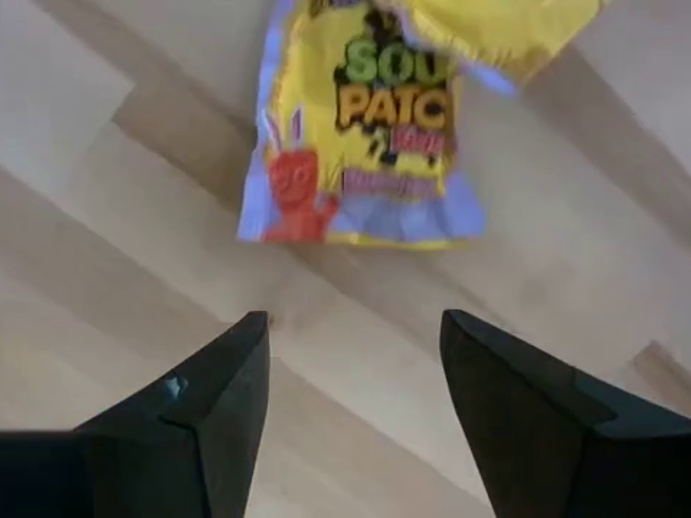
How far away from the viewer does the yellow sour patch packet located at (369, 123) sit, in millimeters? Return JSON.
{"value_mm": 121}
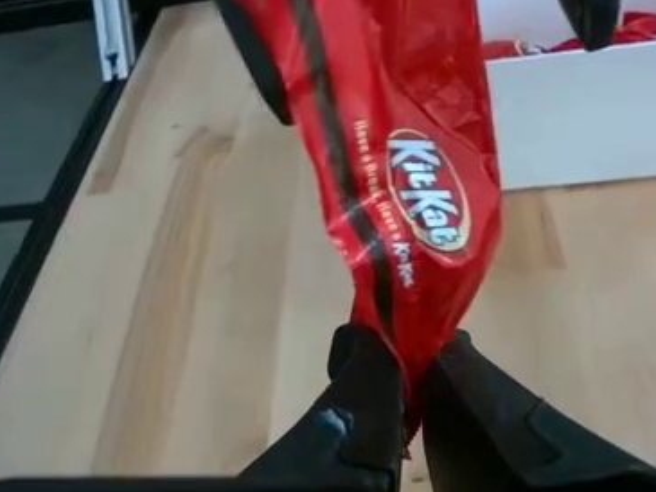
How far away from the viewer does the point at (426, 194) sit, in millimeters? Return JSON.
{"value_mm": 94}
